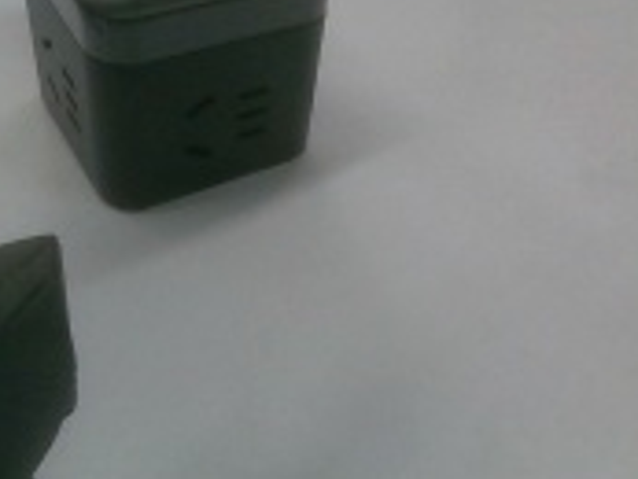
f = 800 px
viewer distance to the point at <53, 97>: 210 mm
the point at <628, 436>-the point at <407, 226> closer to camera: the point at <628, 436>
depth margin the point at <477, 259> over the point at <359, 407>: 32 mm
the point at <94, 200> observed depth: 202 mm
